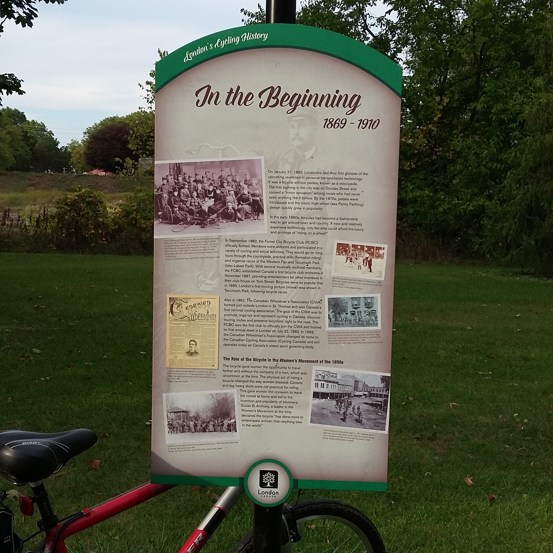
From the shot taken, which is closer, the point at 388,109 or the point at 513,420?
the point at 388,109

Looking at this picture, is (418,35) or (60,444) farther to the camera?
(418,35)

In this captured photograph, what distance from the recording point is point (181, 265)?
2209mm

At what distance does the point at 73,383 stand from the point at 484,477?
152 inches

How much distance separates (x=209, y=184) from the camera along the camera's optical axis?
2.19 metres

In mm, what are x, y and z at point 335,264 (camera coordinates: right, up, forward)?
(191, 40, 2191)

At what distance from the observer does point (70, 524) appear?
2129mm

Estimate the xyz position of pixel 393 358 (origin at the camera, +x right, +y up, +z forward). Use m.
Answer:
(1.34, -0.94, 7.75)

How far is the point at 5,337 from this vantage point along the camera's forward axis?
8.34 m

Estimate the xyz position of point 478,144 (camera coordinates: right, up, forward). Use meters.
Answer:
(7.57, 4.95, 25.44)

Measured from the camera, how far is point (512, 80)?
24.7 m

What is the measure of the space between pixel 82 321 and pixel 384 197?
8.06 metres

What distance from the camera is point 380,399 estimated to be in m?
2.23

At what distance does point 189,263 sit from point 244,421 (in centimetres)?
55

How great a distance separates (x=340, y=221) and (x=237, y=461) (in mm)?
867

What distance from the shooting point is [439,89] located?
27047 mm

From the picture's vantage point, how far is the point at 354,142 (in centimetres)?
217

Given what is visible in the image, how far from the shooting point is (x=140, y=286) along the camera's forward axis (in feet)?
44.0

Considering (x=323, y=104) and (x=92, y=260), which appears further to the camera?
(x=92, y=260)

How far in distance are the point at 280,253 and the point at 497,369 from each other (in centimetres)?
578

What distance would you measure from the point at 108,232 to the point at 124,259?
336 centimetres

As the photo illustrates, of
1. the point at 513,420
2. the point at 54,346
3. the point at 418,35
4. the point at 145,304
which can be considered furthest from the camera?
the point at 418,35

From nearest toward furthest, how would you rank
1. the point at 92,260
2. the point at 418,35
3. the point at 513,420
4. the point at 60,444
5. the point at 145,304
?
the point at 60,444 → the point at 513,420 → the point at 145,304 → the point at 92,260 → the point at 418,35
